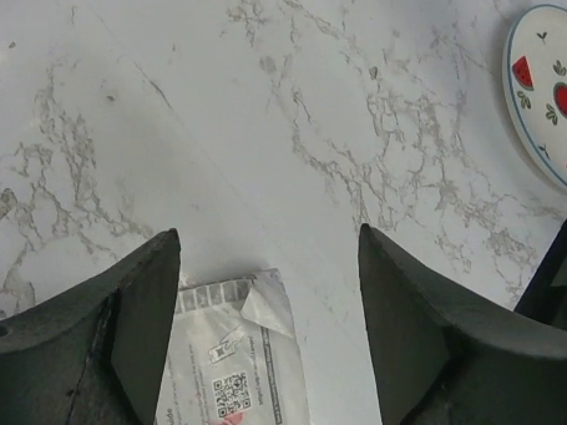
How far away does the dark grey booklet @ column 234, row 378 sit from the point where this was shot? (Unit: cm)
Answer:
about 27.8 centimetres
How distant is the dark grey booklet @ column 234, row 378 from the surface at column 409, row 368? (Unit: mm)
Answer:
about 200 millimetres
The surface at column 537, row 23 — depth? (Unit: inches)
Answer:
about 19.5 inches
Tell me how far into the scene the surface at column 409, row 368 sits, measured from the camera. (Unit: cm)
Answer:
about 9.6 centimetres
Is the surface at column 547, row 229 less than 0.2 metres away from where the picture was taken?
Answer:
nope
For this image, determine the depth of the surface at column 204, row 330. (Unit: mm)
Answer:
about 274 millimetres
